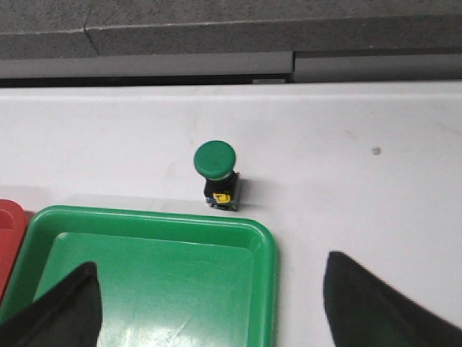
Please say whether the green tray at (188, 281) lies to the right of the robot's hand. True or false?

false

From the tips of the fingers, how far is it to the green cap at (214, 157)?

approx. 230 millimeters

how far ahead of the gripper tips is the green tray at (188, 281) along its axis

approx. 213 millimeters

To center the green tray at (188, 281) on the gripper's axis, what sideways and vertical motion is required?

left: 23 millimeters, then down: 149 millimeters

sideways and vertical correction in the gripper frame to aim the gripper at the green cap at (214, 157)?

right: 1 millimeter, then down: 30 millimeters

